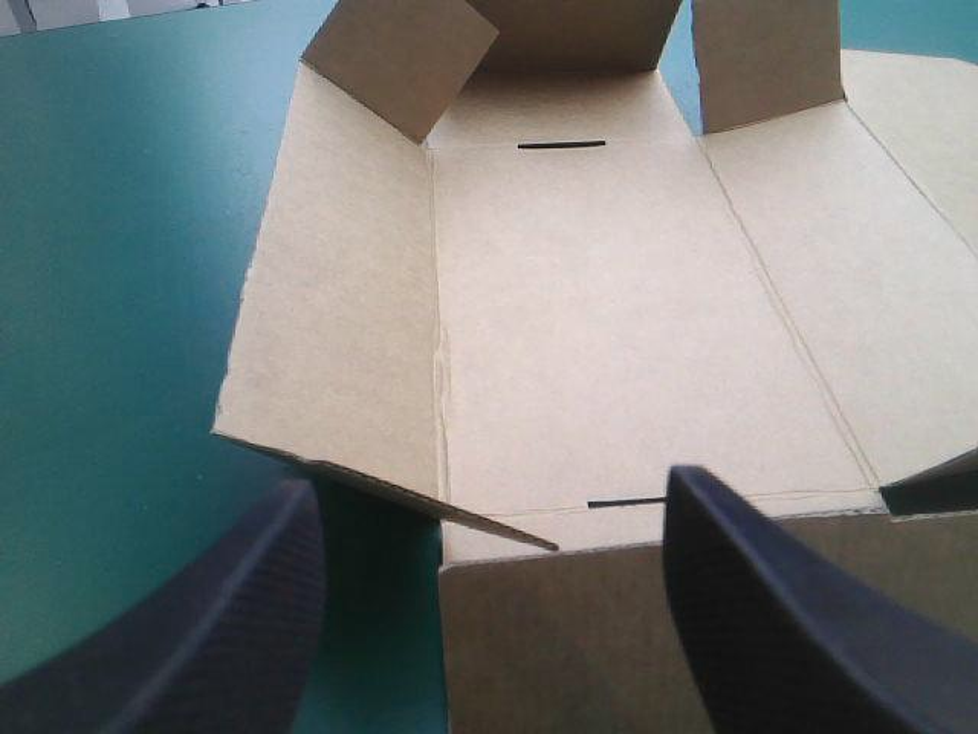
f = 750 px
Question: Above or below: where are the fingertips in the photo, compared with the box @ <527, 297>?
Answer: below

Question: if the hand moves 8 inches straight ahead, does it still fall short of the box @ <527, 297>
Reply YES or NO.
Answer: YES

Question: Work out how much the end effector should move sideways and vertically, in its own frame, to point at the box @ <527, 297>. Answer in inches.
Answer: 1.0 to the right, 2.2 down

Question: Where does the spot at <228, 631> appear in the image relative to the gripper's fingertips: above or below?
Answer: below

